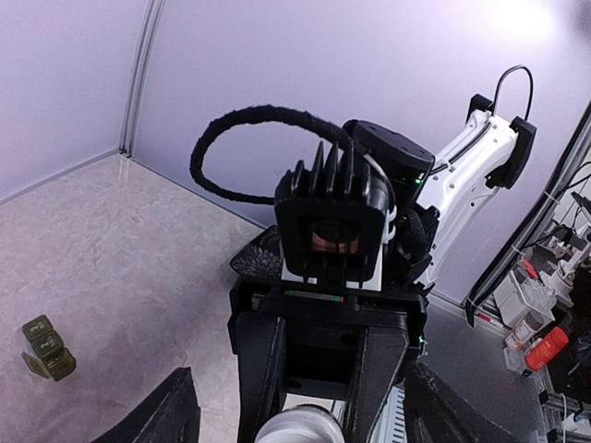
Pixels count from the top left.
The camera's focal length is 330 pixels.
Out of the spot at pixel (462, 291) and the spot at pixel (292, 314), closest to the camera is the spot at pixel (292, 314).
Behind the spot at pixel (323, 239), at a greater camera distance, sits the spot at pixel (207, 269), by 45.5 cm.
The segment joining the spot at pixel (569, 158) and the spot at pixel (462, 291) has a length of 41.2 cm.
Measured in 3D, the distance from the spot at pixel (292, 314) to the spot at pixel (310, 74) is 60.1 cm.
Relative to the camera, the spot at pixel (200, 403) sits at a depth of 35.8 cm.
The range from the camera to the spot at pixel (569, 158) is 50.9 cm.
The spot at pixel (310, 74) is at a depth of 63.2 cm.
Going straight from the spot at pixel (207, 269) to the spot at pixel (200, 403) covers 25.5 cm.
